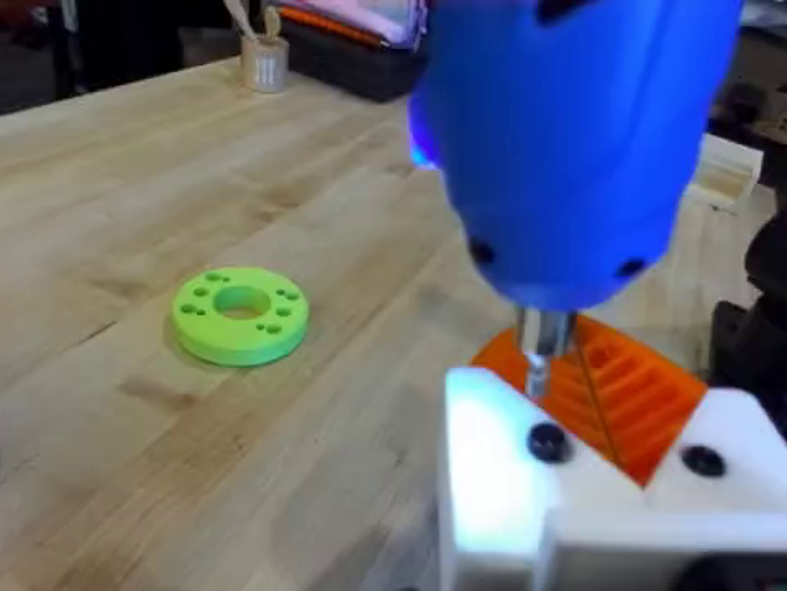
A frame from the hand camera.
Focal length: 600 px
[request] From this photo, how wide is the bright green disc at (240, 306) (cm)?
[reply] 8.7
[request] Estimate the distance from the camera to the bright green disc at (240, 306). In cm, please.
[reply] 43.1
